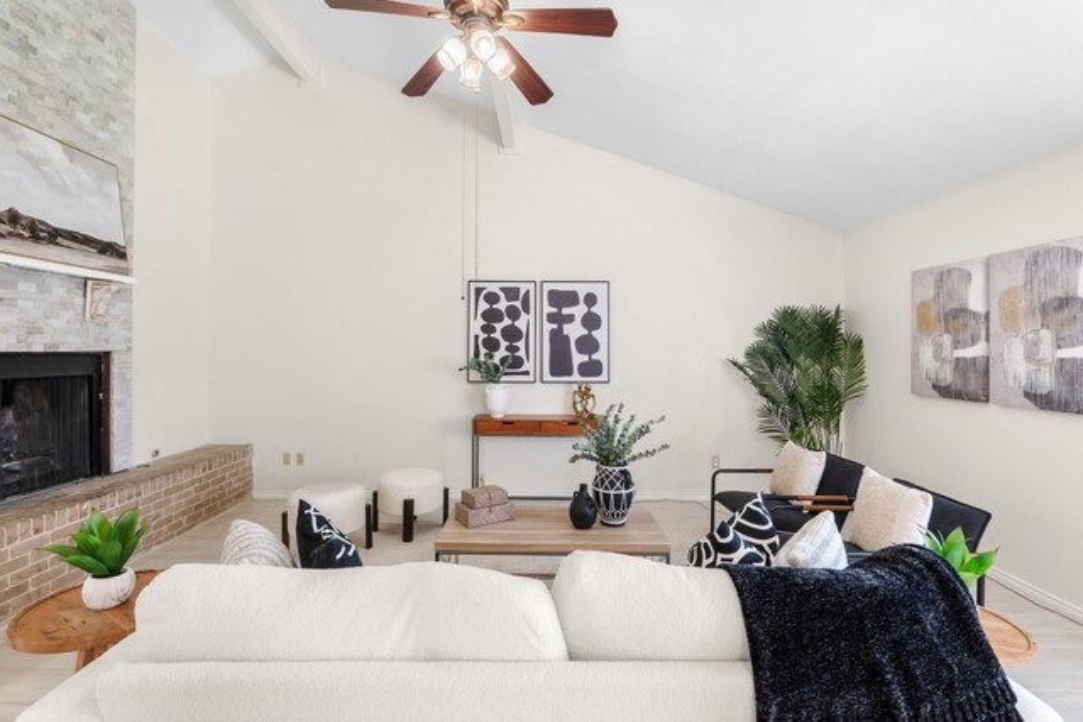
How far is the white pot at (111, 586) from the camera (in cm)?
164.7
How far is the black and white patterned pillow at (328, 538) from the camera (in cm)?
153.4
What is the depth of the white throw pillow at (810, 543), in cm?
145.9
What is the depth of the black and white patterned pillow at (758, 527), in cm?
164.1
